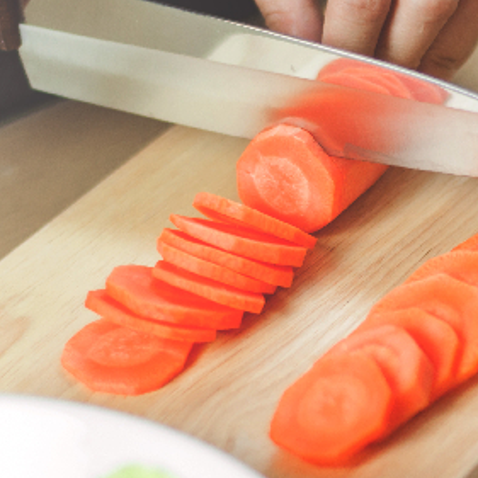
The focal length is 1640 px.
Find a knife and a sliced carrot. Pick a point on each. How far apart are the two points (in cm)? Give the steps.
Knife: at (257, 82), depth ~ 51.8 cm
Sliced carrot: at (300, 177), depth ~ 51.9 cm
Gap in the image plane ~ 3.3 cm
Depth gap = 51.9 - 51.8 = 0.1 cm
Total distance = sqrt(gap in the image plane**2 + depth gap**2) = sqrt(3.3**2 + 0.1**2) = 3.3 cm
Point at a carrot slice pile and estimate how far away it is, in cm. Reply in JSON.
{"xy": [424, 341], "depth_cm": 45.4}
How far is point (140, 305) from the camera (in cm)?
48.2
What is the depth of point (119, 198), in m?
0.552
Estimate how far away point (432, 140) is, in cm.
50.9
